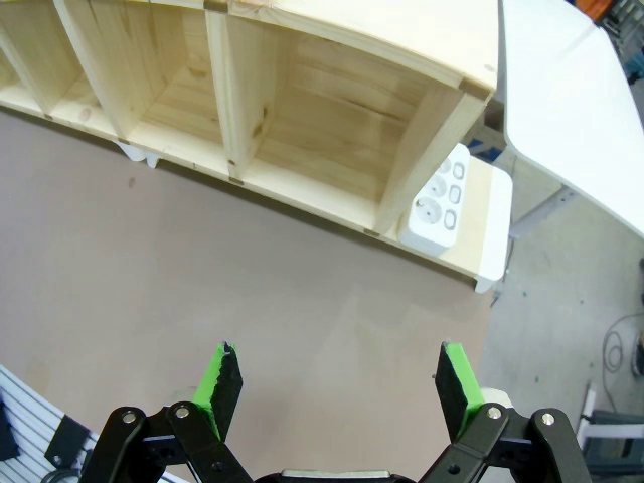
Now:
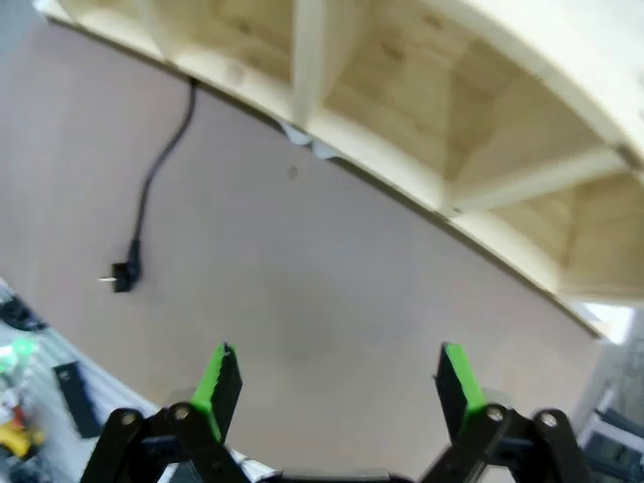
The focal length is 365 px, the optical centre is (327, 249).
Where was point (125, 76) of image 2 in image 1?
[24, 137]
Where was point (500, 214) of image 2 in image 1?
[293, 168]
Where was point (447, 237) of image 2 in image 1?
[265, 211]
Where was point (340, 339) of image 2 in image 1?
[173, 312]
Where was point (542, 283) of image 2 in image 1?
[353, 219]
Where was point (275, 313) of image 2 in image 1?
[118, 295]
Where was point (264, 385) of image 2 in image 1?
[113, 363]
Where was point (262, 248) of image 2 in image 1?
[108, 242]
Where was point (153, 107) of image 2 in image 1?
[40, 154]
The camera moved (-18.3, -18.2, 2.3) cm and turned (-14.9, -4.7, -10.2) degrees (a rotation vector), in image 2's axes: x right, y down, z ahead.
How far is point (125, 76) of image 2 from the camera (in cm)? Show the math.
Same point in image 1: (24, 137)
Lens distortion: too large to triangulate
Depth by eye: about 43.5 cm
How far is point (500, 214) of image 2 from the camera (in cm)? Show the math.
Same point in image 1: (293, 168)
Lens distortion: too large to triangulate
Depth by eye: about 40.0 cm
